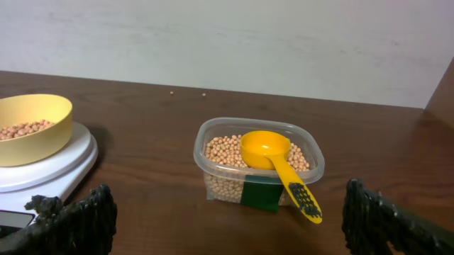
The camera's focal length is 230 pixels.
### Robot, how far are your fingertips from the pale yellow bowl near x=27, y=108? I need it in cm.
36.8

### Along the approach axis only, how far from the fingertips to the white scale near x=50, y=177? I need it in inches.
5.9

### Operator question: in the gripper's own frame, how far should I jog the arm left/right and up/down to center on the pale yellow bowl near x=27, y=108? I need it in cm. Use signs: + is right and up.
-28.3, -4.1

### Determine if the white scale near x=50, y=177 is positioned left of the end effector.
Yep.

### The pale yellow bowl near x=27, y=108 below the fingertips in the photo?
Nope.

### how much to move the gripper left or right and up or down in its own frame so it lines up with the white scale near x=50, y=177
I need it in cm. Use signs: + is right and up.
-21.1, -9.8

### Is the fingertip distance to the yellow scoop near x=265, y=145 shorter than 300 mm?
Yep.

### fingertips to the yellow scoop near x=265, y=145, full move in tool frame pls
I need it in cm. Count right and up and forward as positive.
5.4, -8.2, 20.2

